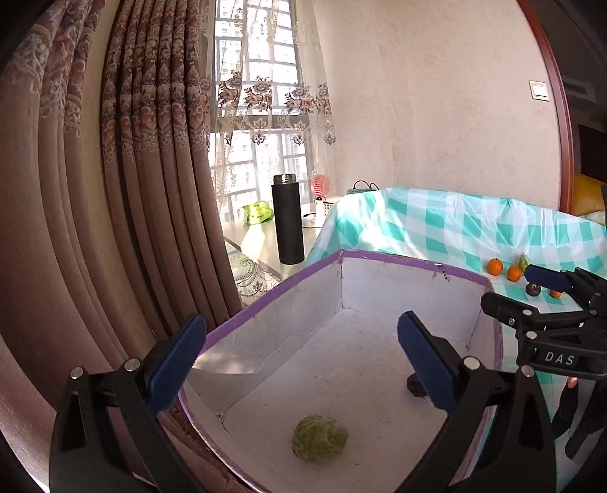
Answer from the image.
camera depth of the green fruit seen at (319, 438):
17.3 cm
max dimension of the black flask seen at (287, 220):
22.1 cm
shallower of the box seen at (379, 289) and the curtain seen at (152, 189):
the box
width of the black flask seen at (287, 220):
6.5 cm
